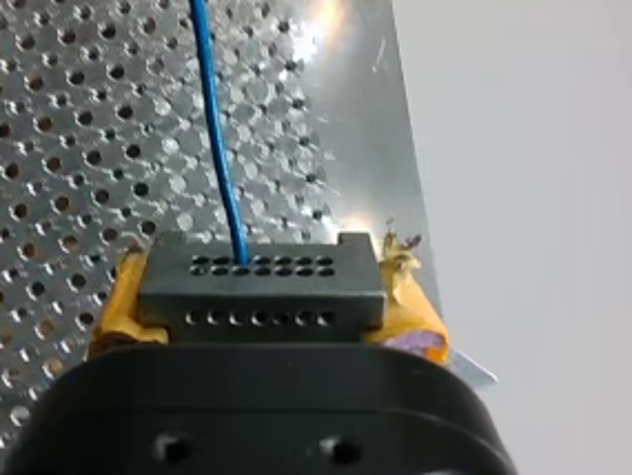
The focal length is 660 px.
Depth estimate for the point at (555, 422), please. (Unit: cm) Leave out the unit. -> 44.4
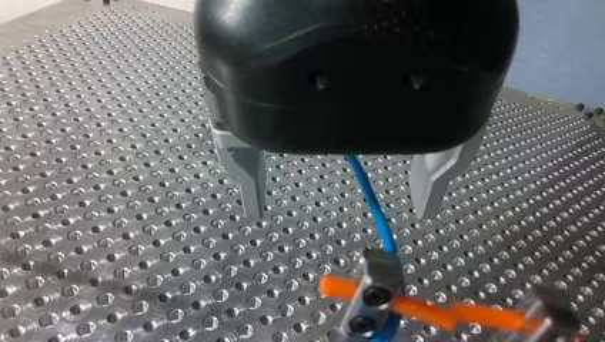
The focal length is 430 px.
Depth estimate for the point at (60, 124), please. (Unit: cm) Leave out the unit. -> 37.3
